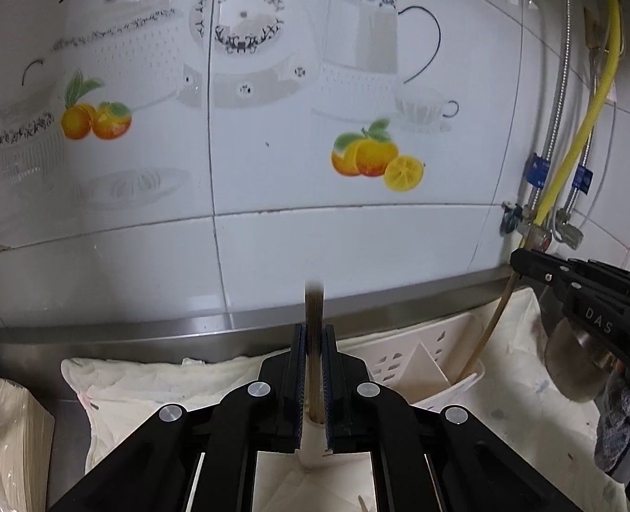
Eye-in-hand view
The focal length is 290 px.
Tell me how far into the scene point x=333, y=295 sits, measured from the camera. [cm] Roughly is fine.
31
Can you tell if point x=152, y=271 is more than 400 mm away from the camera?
no
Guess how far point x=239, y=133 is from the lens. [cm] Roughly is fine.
20
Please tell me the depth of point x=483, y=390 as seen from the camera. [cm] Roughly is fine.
32
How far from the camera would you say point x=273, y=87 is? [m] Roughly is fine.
0.18
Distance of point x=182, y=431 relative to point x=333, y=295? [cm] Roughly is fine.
26
